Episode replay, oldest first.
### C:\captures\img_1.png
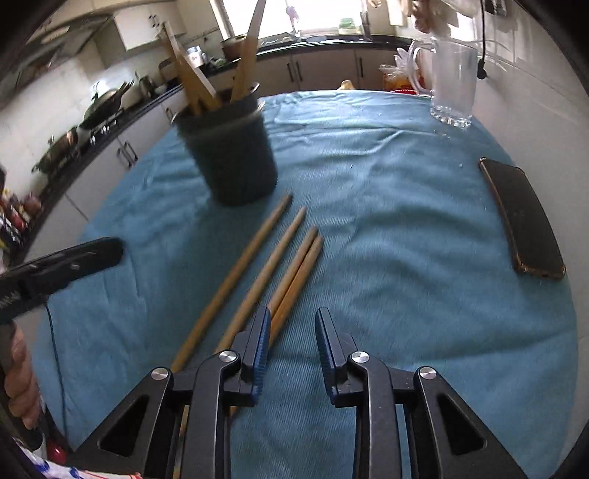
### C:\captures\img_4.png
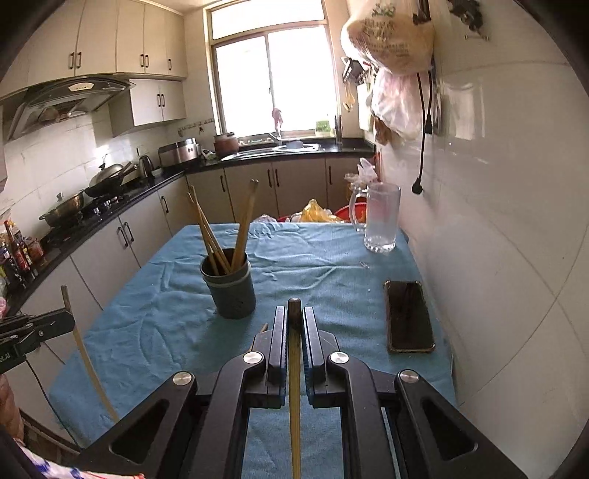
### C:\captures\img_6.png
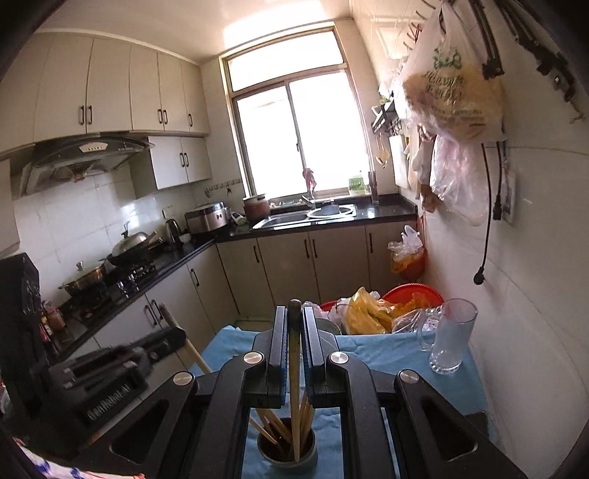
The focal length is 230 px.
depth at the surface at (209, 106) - 1.765 m.
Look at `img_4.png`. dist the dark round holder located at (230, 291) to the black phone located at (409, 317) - 0.298 m.
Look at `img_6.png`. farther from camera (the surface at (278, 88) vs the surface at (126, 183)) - The surface at (278, 88).
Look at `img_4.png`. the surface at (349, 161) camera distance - 1.374 m.
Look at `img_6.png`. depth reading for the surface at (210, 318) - 1.533 m.
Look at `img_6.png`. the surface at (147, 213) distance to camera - 1.606 m.
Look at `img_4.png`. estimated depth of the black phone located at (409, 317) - 0.332 m.
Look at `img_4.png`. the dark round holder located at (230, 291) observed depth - 0.345 m.
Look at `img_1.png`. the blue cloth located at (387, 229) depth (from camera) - 0.166 m.
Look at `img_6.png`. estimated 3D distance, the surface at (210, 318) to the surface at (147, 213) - 1.018 m.
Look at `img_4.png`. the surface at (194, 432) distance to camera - 0.053 m.
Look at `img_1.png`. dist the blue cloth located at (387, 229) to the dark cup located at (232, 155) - 0.138 m.
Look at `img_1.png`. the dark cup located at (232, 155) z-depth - 0.169 m.
